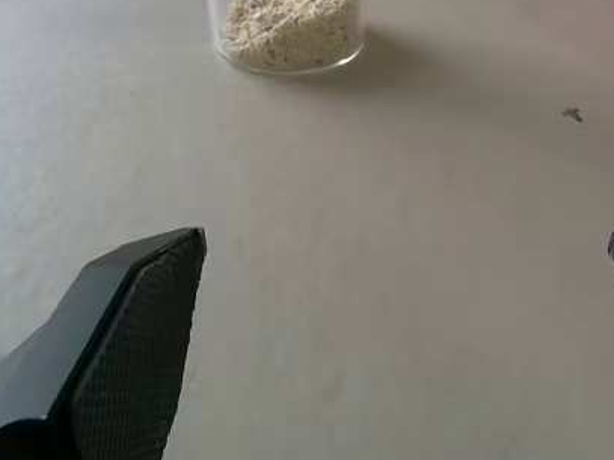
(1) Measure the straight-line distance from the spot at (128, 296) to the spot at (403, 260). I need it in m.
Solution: 0.103m
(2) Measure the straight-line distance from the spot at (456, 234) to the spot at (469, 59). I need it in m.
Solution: 0.106m
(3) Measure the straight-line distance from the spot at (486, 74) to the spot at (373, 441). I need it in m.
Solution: 0.162m
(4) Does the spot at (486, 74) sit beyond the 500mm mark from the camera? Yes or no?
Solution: no
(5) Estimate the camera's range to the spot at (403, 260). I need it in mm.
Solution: 165mm
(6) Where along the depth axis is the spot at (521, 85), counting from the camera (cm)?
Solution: 22.8cm
